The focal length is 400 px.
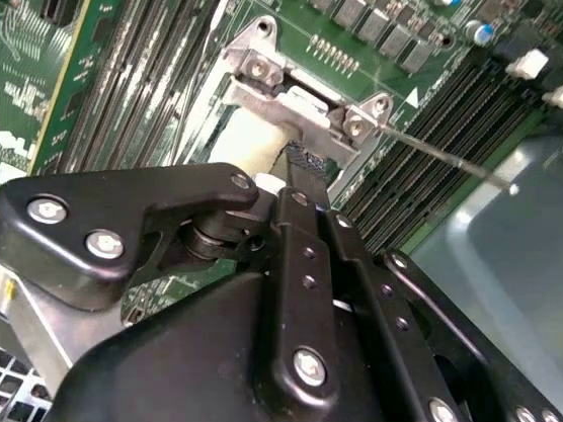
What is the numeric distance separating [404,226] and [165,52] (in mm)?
132

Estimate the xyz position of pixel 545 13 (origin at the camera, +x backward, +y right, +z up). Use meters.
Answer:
(-0.148, 0.097, 0.073)

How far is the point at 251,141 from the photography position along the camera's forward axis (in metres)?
0.163

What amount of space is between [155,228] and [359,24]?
0.105 metres

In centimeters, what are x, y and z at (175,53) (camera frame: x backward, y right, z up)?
(-15.0, -4.0, 6.0)

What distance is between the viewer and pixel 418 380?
7.2cm

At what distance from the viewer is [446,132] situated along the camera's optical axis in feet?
0.554

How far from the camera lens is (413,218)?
0.194m

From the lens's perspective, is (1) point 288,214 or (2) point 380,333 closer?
(2) point 380,333

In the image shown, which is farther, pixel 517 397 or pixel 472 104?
pixel 472 104

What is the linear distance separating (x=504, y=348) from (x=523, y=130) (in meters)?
0.091

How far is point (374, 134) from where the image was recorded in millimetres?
168

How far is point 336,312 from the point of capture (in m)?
0.093

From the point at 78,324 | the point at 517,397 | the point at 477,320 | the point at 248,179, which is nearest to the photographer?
the point at 78,324

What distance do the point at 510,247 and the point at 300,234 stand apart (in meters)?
0.109

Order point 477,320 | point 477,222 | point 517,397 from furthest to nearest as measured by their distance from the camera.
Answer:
1. point 477,222
2. point 477,320
3. point 517,397

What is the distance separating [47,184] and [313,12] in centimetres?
11.4

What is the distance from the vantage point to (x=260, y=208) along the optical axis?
0.382 ft

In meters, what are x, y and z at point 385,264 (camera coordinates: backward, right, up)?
(-0.117, 0.030, -0.015)

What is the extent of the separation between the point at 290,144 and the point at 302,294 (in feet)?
0.302

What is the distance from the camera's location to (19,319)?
6.9cm

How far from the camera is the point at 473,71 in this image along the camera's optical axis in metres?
0.156

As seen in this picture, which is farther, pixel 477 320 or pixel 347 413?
pixel 477 320
